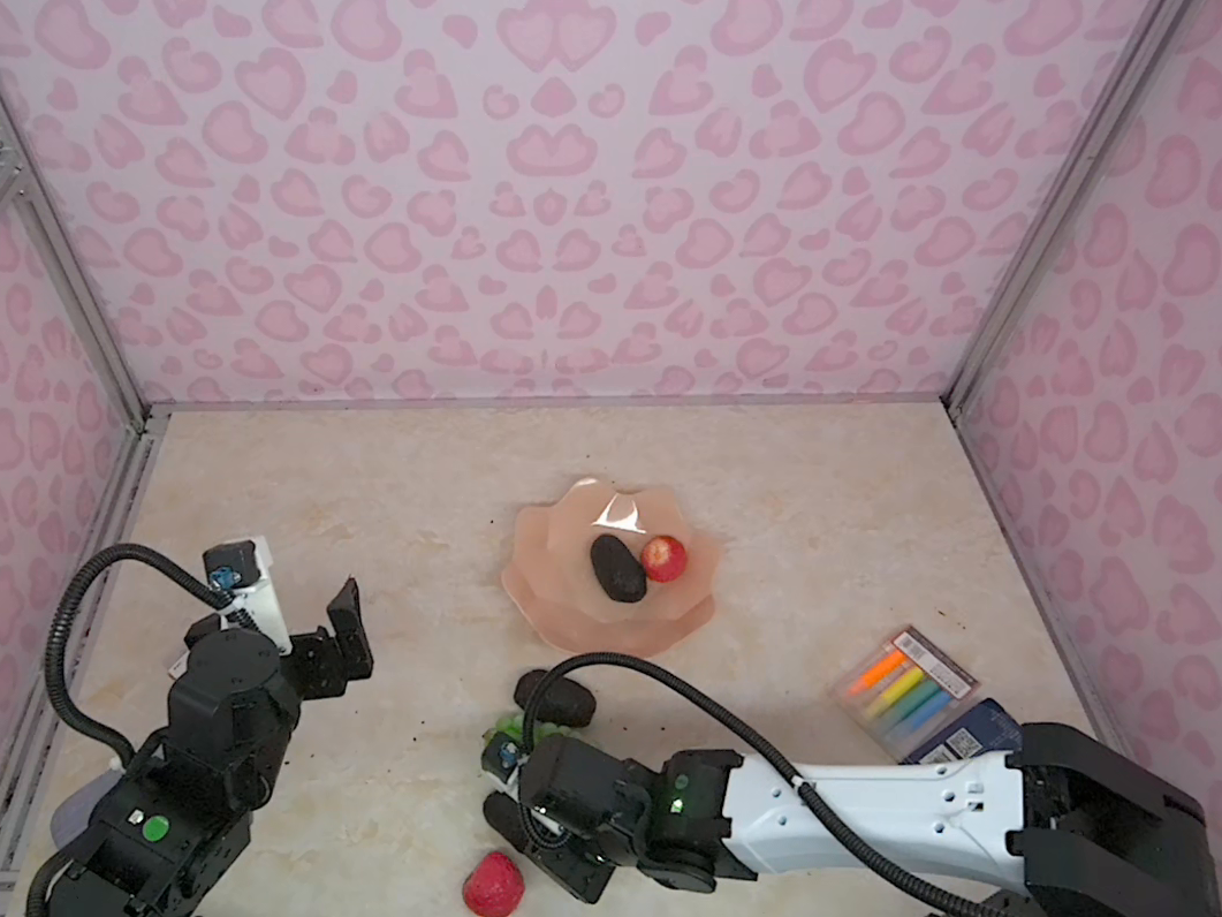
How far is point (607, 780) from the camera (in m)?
0.627
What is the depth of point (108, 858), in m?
0.519
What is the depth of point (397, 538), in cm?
109.3
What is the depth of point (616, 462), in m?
1.173
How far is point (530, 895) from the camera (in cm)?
82.0
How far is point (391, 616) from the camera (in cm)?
102.6
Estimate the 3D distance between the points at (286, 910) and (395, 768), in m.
0.164
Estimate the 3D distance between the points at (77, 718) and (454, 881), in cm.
45.1
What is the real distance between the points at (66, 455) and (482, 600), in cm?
57.1
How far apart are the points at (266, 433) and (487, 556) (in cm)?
38.5
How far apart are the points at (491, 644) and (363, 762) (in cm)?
19.2
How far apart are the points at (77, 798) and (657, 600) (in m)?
0.647
